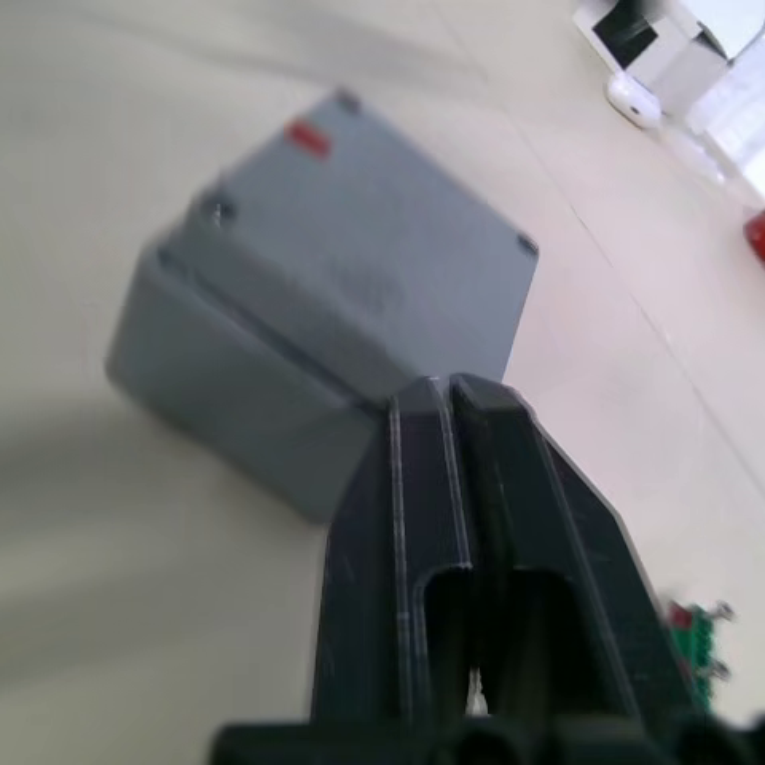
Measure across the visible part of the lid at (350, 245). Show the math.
True span: about 6.7 cm
Opposite edges: (245, 160), (502, 369)
Apparent span = sqrt((502 - 245)^2 + (369 - 160)^2) = 331 px
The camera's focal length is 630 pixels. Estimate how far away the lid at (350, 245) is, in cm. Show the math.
Distance = focal length * true span / apparent span = 630 * 6.7 / 331 = 12.8 cm
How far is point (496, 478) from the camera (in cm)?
6.7
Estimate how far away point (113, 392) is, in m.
0.137
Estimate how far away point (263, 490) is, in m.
0.143
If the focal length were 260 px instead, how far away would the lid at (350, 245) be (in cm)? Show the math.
Distance = focal length * true span / apparent span = 260 * 6.7 / 331 = 5.3 cm
